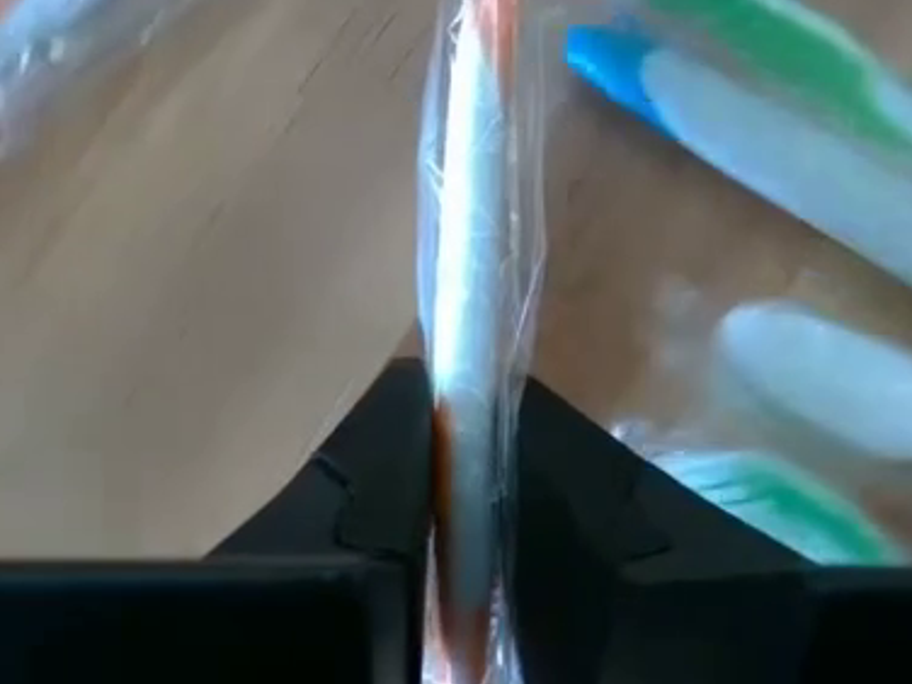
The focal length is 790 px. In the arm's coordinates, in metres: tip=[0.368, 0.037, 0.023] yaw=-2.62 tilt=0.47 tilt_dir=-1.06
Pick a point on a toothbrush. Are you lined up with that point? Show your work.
Toothbrush: pixel (743, 132)
Spot straight below the gripper: (446, 407)
Gap right in the picture: about 0.042 m
Gap up in the picture: about 0.039 m
Picture right, in the arm's axes = (cos(yaw), sin(yaw)) = (cos(-2.62), sin(-2.62)) = (-0.867, -0.498)
Picture up, in the arm's axes = (-sin(yaw), cos(yaw)) = (0.498, -0.867)
Move = gap right * picture right + gap up * picture up = 0.042 * (-0.867, -0.498) + 0.039 * (0.498, -0.867) = (-0.017, -0.055) m
Goal = tip + move = (0.368, 0.037) + (-0.017, -0.055) = (0.351, -0.018) m
Distance to move = sqrt((-0.017)^2 + (-0.055)^2) = 0.058 m
Lined up (within 0.02 m)? 0.058 >= 0.02, so no
